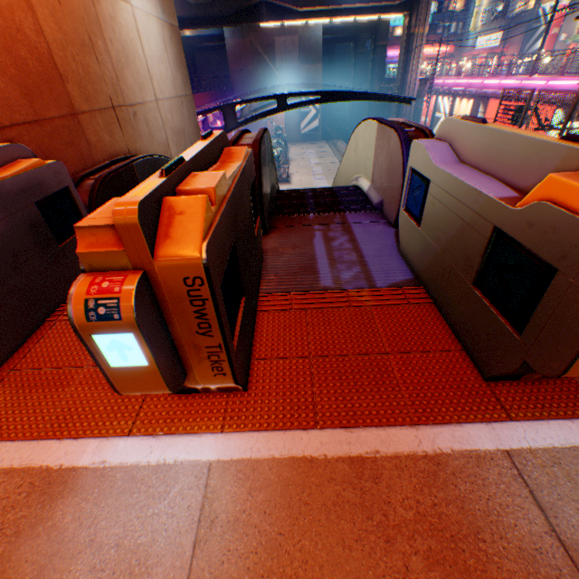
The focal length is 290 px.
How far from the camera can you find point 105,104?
14.6ft

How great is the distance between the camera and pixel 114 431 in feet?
5.33

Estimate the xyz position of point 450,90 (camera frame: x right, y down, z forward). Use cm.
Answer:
(1476, -1825, 2661)

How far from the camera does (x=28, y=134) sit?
10.2ft

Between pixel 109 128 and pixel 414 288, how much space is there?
16.5 ft

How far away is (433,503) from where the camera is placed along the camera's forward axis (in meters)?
1.28

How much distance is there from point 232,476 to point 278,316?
1.17 m

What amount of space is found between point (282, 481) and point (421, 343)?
1275 mm

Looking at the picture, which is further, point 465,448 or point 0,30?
point 0,30

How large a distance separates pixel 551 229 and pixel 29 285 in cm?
336

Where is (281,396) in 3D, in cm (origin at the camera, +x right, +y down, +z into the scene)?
(-5, 65, 175)

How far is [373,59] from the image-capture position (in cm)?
4172

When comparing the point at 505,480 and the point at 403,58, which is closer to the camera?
the point at 505,480

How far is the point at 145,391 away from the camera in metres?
1.29

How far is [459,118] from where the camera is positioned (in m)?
2.30

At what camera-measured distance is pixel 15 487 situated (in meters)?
1.42

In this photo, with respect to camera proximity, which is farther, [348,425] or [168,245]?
[348,425]

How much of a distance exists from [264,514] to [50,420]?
138 cm

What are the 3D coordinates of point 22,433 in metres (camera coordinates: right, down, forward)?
(-1.51, 0.82, 1.64)

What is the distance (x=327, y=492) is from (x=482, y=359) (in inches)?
47.4

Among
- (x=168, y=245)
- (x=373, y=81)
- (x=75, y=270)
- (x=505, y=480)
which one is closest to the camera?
(x=168, y=245)

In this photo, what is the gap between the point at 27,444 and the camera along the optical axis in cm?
160

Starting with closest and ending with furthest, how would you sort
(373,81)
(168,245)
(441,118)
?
(168,245)
(441,118)
(373,81)
